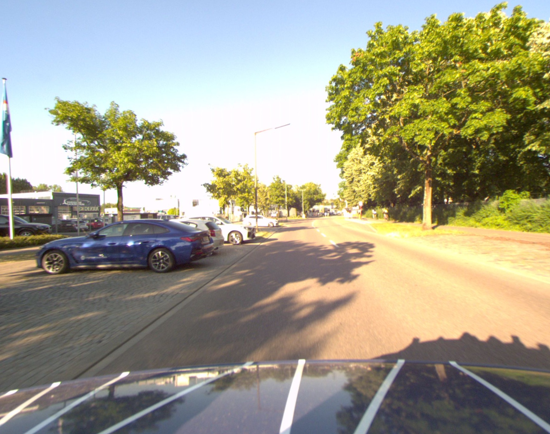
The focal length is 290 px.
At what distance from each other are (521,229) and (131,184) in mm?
22555

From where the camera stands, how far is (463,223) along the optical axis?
2153 centimetres

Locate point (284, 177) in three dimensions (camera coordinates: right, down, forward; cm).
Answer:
(216, -778, 5749)

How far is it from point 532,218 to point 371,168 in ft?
64.5

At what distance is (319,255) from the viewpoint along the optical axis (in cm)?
1188

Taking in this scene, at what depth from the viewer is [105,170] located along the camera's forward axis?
16724 millimetres

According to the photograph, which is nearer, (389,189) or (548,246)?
(548,246)

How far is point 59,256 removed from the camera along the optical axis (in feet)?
27.6

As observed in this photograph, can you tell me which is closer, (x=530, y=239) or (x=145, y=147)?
(x=530, y=239)

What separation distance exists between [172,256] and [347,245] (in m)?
9.48

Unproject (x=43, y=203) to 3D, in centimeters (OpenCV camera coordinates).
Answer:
(-5440, -319, 7564)

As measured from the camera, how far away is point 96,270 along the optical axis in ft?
27.5

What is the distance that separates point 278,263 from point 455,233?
1405 cm

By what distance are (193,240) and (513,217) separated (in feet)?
57.8

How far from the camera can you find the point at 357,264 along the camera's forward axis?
938cm

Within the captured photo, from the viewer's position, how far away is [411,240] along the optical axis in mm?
16056

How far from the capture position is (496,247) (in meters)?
12.0

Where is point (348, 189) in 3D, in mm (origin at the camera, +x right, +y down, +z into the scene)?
(16071, -5819, 61963)

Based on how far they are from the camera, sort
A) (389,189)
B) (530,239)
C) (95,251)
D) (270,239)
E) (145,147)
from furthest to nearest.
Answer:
1. (389,189)
2. (270,239)
3. (145,147)
4. (530,239)
5. (95,251)

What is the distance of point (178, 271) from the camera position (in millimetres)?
9167

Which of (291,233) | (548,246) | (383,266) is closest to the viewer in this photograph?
(383,266)

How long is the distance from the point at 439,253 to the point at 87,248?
475 inches
